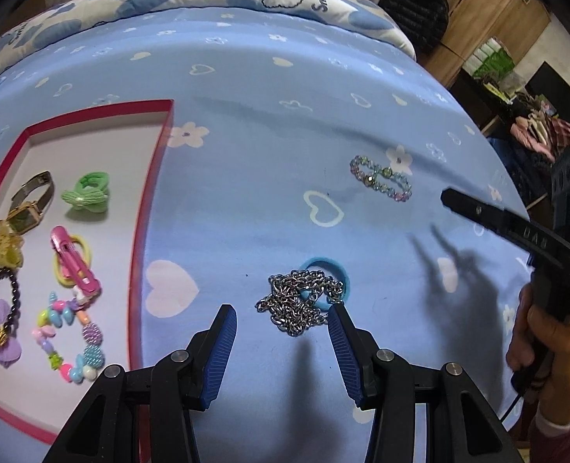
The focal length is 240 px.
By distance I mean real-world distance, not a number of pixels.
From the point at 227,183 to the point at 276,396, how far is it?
0.164m

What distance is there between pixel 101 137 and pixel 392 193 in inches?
12.60

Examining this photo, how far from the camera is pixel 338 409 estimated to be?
4.83 inches

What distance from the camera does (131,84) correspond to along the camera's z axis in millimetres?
234

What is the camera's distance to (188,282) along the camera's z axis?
14.6 cm

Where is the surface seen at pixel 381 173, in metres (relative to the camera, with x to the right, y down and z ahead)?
(0.110, -0.067, 0.255)

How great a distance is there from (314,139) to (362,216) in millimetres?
102

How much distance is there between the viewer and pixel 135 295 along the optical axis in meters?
0.123

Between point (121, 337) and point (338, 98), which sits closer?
point (121, 337)

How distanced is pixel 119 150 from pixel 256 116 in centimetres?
15.0

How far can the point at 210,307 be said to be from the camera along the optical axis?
0.142 metres

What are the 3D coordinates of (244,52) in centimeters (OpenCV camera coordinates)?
(-6.9, -31.4, 33.1)

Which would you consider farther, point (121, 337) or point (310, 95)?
point (310, 95)

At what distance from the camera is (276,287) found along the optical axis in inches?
6.26

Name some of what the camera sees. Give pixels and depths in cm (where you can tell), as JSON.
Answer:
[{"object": "dark bead bracelet", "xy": [0, 290]}, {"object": "red-rimmed tray", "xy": [150, 200], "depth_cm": 16.5}, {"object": "yellow hair tie", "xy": [83, 243]}, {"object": "colourful bead bracelet", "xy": [69, 341]}, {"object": "pink clip", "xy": [74, 265]}, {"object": "blue hair tie", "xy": [330, 268]}]

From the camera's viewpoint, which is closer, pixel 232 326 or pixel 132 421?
pixel 132 421

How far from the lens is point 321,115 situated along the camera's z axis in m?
0.280

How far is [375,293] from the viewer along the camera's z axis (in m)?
0.176
